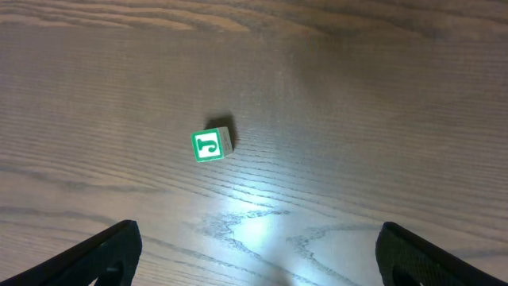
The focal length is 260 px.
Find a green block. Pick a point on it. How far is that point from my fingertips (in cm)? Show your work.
Where the fingertips would meet: at (253, 235), depth ≈ 9.5 cm
Green block: at (212, 146), depth ≈ 24.7 cm
Forward = object depth - fingertip depth = 24.7 - 9.5 = 15.2 cm
Right of the fingertips ≈ -4.1 cm
Down from the fingertips ≈ -3.1 cm
Total distance = √(forward² + right² + down²) = √(15.2² + (-4.1)² + (-3.1)²) = 16.0 cm
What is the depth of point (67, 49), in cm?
30.4
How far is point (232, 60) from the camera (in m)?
0.268
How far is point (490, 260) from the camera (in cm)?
24.0
